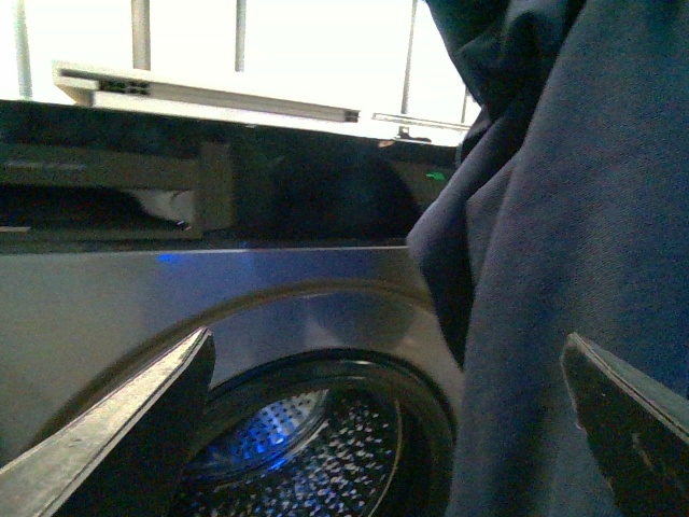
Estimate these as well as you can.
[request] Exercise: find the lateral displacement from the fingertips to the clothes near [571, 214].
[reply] right: 8.0 centimetres
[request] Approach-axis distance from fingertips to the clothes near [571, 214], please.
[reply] 7.6 centimetres
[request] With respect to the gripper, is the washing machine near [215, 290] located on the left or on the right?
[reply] left
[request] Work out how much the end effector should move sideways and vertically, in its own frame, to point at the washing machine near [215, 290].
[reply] left: 9.7 centimetres, then down: 9.5 centimetres
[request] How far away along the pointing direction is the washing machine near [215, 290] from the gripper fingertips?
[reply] 17.1 centimetres
